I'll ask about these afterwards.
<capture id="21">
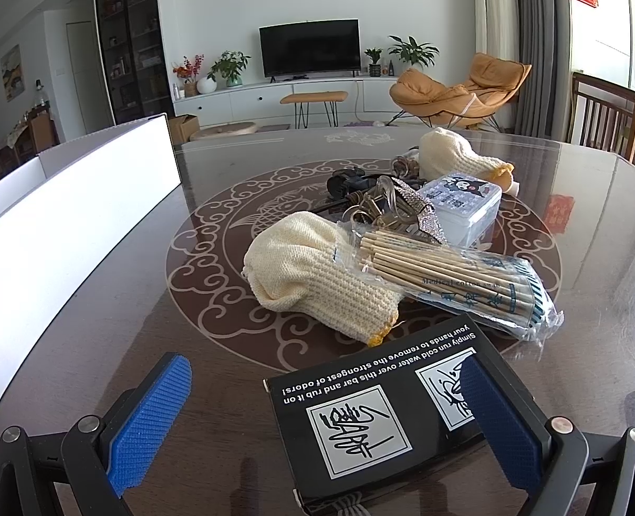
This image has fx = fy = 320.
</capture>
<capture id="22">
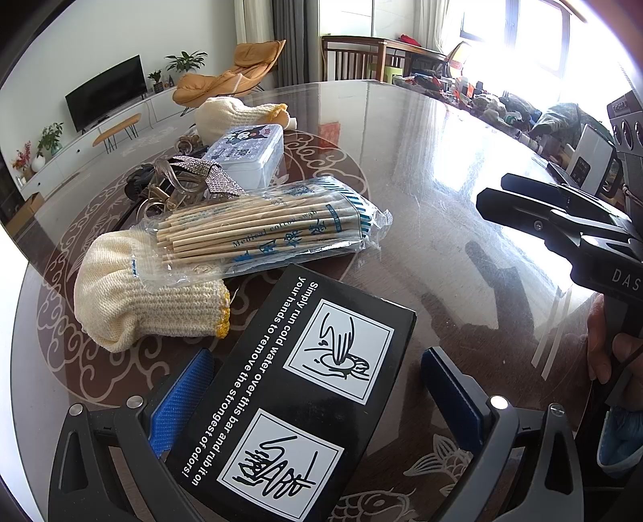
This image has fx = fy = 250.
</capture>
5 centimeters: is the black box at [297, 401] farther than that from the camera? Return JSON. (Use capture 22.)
{"answer": true}
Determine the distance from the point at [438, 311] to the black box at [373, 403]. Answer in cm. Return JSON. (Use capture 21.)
{"answer_cm": 9.3}
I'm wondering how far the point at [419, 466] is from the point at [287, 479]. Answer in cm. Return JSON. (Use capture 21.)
{"answer_cm": 5.9}
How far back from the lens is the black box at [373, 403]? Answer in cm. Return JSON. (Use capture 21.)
{"answer_cm": 11.4}
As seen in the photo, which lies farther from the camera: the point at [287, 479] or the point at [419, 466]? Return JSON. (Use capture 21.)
{"answer": "point at [287, 479]"}
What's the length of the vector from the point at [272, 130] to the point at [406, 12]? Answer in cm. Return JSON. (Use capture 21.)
{"answer_cm": 164.3}
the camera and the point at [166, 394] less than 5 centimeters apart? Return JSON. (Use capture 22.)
{"answer": false}
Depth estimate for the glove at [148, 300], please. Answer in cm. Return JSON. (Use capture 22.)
{"answer_cm": 9.4}
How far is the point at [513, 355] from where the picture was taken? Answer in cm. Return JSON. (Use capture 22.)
{"answer_cm": 11.0}
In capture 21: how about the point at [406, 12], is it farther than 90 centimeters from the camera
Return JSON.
{"answer": true}
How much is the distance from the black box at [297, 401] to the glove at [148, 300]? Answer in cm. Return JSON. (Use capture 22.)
{"answer_cm": 7.8}
